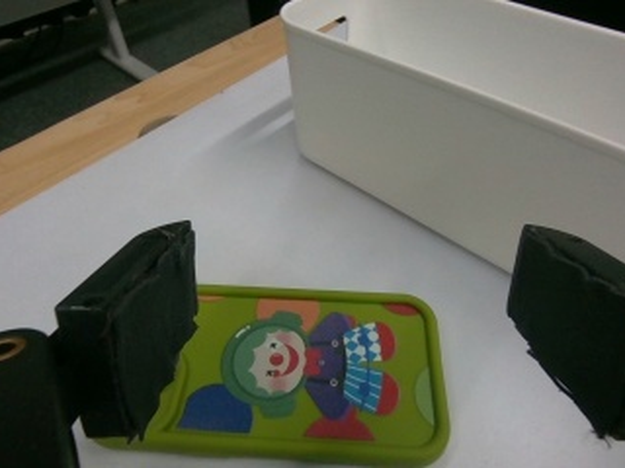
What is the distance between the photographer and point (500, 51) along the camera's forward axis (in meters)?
0.241

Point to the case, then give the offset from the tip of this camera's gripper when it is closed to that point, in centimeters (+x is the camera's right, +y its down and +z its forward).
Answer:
(321, 377), offset (-0.6, 5.4, 6.8)

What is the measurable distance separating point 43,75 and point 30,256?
1.681m

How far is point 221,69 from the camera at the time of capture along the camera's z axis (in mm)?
408

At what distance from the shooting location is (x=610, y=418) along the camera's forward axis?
2.79 inches

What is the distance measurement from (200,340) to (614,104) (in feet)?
0.788

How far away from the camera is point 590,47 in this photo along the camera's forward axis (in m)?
0.213

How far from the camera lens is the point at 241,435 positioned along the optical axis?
0.167 meters

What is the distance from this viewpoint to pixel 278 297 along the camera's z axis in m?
0.207

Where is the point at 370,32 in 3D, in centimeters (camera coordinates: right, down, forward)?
(3.9, -13.6, 28.4)

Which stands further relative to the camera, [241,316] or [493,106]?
[241,316]

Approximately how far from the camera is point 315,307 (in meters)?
0.204

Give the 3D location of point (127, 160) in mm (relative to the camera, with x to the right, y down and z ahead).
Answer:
(-127, -50, 291)

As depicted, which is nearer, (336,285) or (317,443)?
(317,443)

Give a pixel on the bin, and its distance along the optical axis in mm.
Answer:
[489,164], 188 mm

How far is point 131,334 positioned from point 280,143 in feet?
0.806

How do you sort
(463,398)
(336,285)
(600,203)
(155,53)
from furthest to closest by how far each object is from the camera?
(155,53), (336,285), (463,398), (600,203)

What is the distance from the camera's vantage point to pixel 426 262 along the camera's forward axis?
233 millimetres

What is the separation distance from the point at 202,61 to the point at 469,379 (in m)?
0.376
